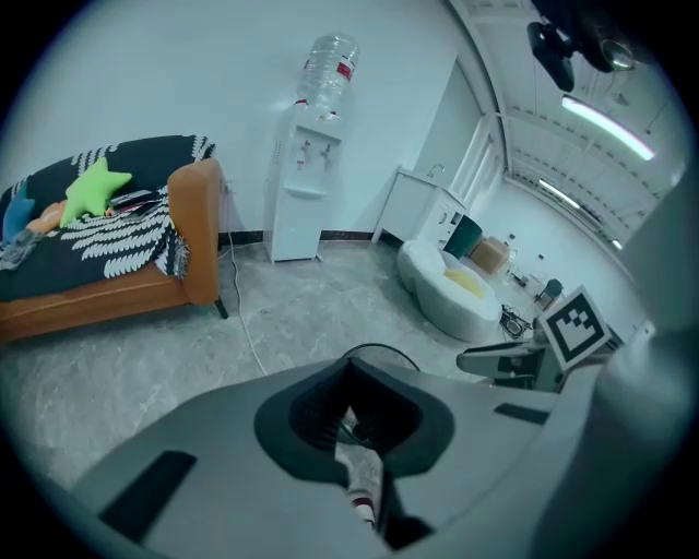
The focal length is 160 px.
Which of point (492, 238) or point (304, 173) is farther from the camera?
point (492, 238)

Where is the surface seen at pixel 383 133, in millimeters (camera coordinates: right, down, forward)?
(282, -1124, 1021)

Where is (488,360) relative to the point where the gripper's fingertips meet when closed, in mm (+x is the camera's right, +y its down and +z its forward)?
(164, 48, 41)

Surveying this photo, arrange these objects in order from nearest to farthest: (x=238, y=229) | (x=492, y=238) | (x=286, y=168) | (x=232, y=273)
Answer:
(x=286, y=168) → (x=232, y=273) → (x=238, y=229) → (x=492, y=238)

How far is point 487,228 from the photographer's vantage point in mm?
3943

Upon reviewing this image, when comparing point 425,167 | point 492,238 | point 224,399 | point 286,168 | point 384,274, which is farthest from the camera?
point 492,238

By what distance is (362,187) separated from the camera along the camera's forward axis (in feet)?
4.143

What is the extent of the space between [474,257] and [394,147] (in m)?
2.949

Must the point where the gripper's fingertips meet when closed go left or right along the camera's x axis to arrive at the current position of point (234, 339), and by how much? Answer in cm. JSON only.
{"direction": "left", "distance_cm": 42.3}

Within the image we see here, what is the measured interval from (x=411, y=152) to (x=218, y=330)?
1.915 m

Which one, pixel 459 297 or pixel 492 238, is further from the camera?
pixel 492 238

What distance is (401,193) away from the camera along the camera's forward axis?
4.507 feet

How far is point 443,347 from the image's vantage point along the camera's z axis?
79.7cm

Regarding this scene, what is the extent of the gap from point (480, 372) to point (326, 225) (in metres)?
1.330

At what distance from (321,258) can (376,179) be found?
33.37 inches

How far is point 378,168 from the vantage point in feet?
4.008

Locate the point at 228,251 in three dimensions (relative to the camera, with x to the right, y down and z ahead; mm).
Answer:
(-736, -163, 885)

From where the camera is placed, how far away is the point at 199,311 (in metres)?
0.531

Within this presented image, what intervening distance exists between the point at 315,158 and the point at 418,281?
873 millimetres

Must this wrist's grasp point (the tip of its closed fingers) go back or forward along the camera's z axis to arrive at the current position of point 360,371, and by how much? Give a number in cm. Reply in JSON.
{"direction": "back", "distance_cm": 1.9}

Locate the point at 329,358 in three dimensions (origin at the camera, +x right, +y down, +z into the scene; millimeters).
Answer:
(-69, 307, 585)

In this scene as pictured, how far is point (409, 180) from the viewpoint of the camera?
1288 millimetres

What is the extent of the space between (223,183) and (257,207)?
25.0cm

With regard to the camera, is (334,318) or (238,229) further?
(238,229)

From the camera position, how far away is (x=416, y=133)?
1.152 meters

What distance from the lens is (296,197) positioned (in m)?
0.758

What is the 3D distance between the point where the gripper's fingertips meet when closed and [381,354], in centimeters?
63.9
